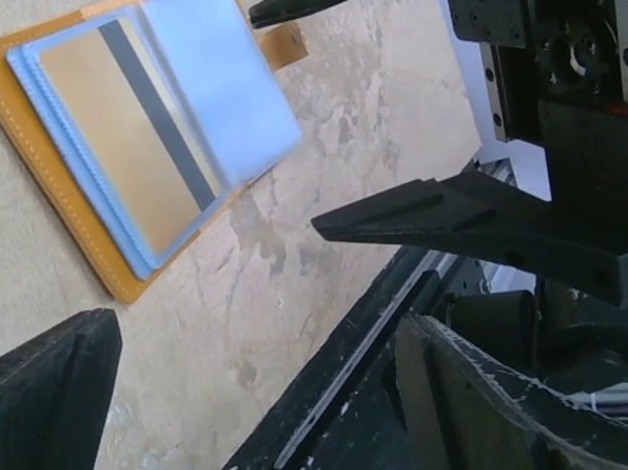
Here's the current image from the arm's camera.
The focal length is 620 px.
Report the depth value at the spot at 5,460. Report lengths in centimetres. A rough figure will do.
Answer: 9 centimetres
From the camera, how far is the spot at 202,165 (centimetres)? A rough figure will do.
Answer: 27 centimetres
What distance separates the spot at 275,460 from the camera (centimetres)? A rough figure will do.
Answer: 30 centimetres
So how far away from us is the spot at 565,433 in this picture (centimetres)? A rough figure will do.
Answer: 8 centimetres
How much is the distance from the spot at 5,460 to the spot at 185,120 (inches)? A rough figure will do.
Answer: 8 inches
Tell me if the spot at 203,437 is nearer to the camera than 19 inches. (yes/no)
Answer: Yes
